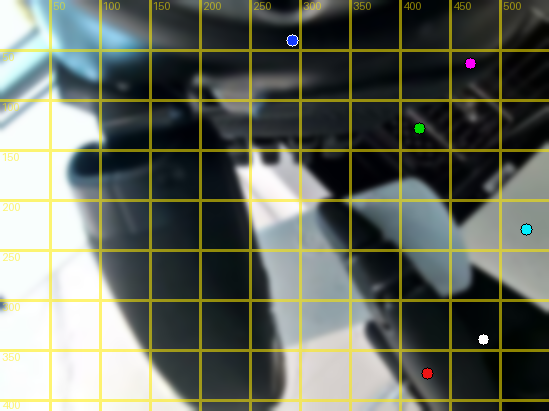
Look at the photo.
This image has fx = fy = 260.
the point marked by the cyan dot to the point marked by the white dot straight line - 37.7 centimeters
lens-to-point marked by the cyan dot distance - 36.7 centimeters
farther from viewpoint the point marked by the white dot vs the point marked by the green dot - the point marked by the green dot
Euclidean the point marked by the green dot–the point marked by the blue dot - 48.3 centimeters
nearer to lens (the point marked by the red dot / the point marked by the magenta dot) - the point marked by the magenta dot
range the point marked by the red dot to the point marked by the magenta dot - 9.4 centimeters
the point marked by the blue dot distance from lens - 4.1 centimeters
